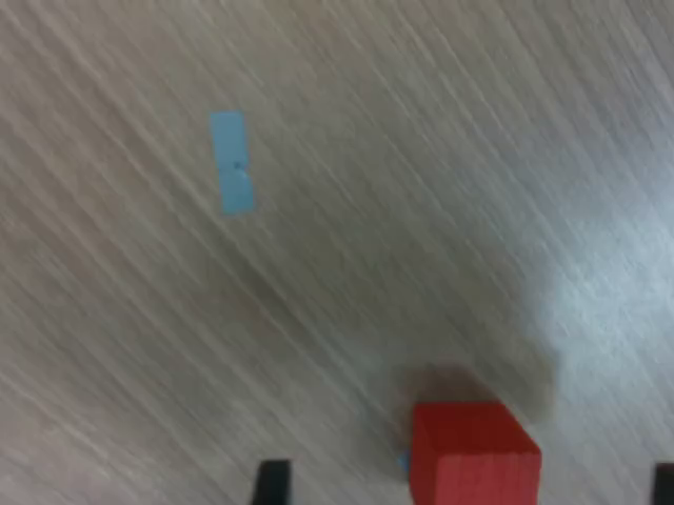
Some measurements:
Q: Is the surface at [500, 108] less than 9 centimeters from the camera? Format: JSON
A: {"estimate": false}
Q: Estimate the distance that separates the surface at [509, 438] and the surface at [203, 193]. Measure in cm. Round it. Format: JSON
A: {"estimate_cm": 9}
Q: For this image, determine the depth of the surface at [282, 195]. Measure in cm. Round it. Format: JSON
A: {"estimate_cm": 15}
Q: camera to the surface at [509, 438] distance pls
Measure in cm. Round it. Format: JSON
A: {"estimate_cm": 16}
